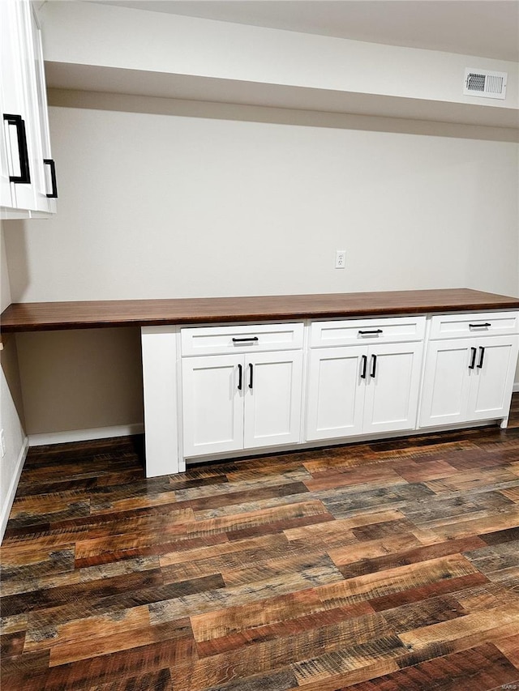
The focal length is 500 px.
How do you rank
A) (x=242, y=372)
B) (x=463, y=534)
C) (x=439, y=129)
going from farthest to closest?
(x=439, y=129), (x=242, y=372), (x=463, y=534)

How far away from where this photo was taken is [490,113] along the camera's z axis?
3146 mm

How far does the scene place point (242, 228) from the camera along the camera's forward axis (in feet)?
10.2

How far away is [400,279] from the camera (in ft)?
11.7

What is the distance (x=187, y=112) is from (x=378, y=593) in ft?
8.61

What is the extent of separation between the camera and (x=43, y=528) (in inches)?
86.6

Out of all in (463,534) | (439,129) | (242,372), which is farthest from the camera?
(439,129)

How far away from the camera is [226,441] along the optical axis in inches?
108

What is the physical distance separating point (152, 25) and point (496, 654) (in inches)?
115

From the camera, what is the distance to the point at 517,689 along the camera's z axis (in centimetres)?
150

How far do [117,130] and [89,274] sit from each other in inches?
32.0

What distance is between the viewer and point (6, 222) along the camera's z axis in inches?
105

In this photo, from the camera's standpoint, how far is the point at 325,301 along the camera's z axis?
309 centimetres

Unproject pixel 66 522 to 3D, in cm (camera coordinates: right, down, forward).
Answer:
(-87, 80, 225)

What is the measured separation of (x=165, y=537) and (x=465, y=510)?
1.42 meters

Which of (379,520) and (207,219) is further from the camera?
(207,219)

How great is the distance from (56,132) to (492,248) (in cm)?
312

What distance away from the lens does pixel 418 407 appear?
3139 mm

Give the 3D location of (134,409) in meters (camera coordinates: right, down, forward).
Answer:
(-0.80, 0.41, 3.17)

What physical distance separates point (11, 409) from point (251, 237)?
170cm

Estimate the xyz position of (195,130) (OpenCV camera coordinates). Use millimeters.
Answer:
(-375, -1249, 2896)

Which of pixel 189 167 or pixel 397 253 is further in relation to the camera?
pixel 397 253

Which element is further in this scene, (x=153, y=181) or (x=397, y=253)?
(x=397, y=253)
